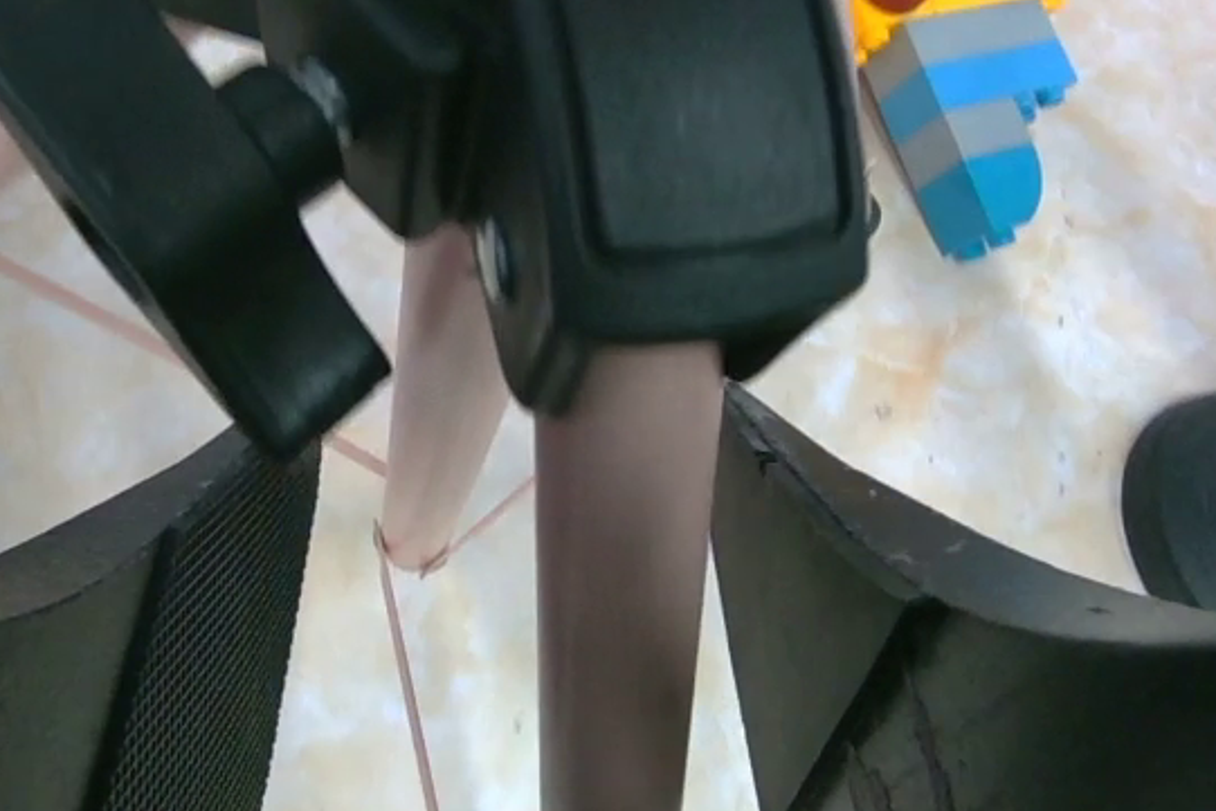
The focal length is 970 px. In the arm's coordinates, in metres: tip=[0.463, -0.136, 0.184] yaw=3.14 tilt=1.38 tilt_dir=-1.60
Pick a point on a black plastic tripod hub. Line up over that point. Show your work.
Black plastic tripod hub: pixel (668, 81)
Where the gripper would land: (510, 409)
Offset right in the image ≈ 0.001 m
Offset up in the image ≈ -0.006 m, ignoring height (the point only appears above the landing spot because of the viewpoint)
Image right, in the arm's axes = (cos(yaw), sin(yaw)) = (cos(3.14), sin(3.14)) = (-1.000, 0.002)
Image up, in the arm's axes = (-sin(yaw), cos(yaw)) = (-0.002, -1.000)
Move = offset right * image right + offset up * image up = 0.001 * (-1.000, 0.002) + (-0.006) * (-0.002, -1.000) = (-0.001, 0.006) m
New position = tip + move = (0.463, -0.136) + (-0.001, 0.006) = (0.462, -0.130) m
Distance to move = sqrt((-0.001)^2 + 0.006^2) = 0.006 m
Lined up already (within 0.02 m)? 0.006 < 0.02, so yes
